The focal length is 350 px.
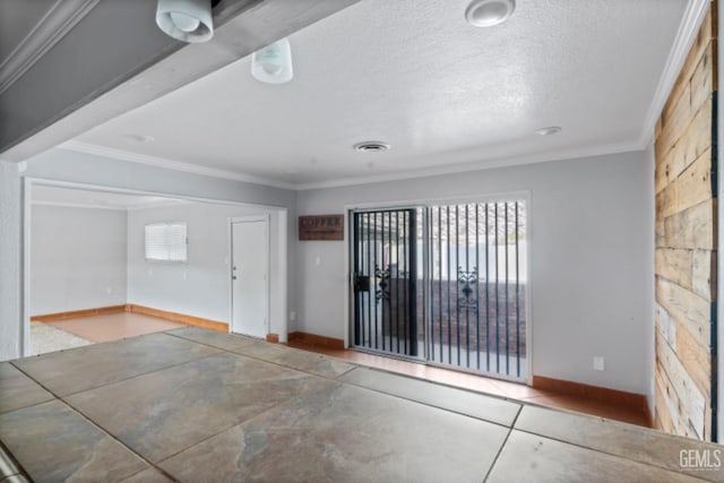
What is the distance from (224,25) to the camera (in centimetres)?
82

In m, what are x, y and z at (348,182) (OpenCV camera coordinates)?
(-0.17, -0.79, 4.72)

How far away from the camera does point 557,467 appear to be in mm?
533

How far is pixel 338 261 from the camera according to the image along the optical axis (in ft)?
15.9

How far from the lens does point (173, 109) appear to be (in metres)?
2.31

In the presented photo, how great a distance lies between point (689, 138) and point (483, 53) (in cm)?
97

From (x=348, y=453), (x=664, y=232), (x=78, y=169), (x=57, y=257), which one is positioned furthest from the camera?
(x=57, y=257)

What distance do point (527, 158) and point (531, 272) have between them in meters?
1.13

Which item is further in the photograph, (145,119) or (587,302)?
(587,302)

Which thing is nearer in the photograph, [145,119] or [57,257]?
[145,119]

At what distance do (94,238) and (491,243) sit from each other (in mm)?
7802

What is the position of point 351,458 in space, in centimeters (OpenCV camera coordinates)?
(-2, 35, 56)

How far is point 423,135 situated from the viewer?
287 cm

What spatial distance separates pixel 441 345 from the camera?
4129 millimetres

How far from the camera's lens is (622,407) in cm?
307

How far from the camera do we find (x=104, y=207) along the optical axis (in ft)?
24.4

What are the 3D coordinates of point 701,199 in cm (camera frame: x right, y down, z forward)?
(131, -16, 136)

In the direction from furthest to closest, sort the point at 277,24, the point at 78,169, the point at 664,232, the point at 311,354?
1. the point at 78,169
2. the point at 664,232
3. the point at 311,354
4. the point at 277,24

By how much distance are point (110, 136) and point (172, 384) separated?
2.79m

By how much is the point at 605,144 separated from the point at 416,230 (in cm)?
204

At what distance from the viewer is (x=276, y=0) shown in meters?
0.74

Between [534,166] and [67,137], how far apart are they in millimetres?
3643
